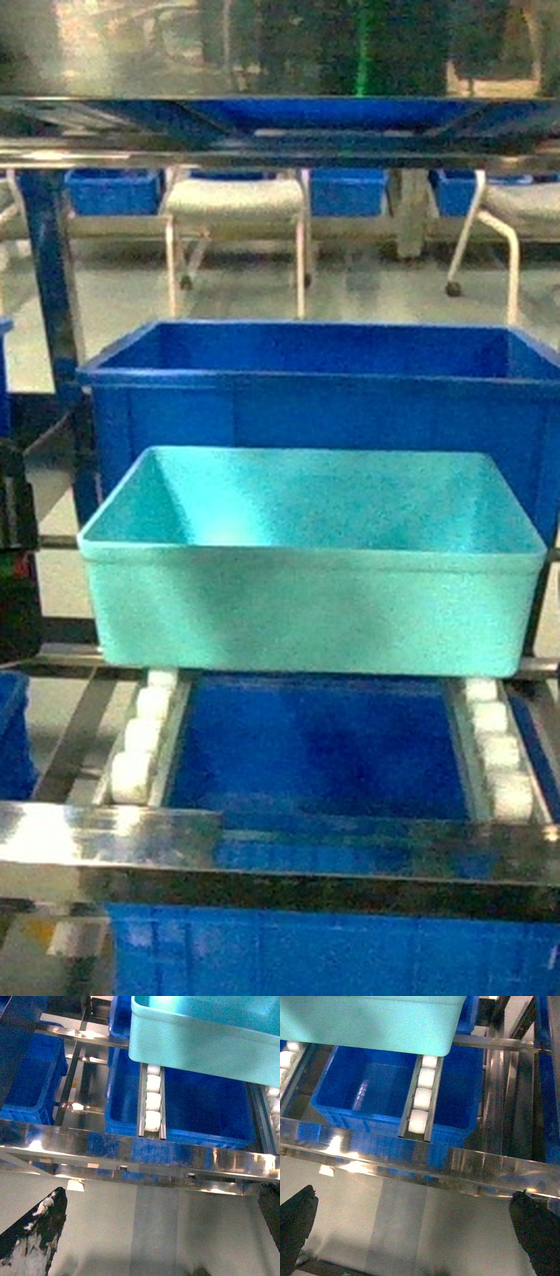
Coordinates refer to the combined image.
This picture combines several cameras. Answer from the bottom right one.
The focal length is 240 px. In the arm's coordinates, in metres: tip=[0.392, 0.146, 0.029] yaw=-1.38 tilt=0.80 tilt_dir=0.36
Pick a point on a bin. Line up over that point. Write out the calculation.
Bin: at (358, 1017)
Spot straight below the gripper: (430, 1202)
Offset right in the picture ≈ -0.080 m
Offset up in the picture ≈ 0.224 m
Picture right, in the arm's axes = (cos(yaw), sin(yaw)) = (cos(-1.38), sin(-1.38)) = (0.190, -0.982)
Picture up, in the arm's axes = (-sin(yaw), cos(yaw)) = (0.982, 0.190)
Move = offset right × picture right + offset up × picture up = -0.080 × (0.190, -0.982) + 0.224 × (0.982, 0.190) = (0.205, 0.121) m
Goal = tip + move = (0.392, 0.146) + (0.205, 0.121) = (0.597, 0.267) m
Distance to move = √(0.205² + 0.121²) = 0.238 m
Lined up to begin with (within 0.02 m)? 0.238 ≥ 0.02, so no
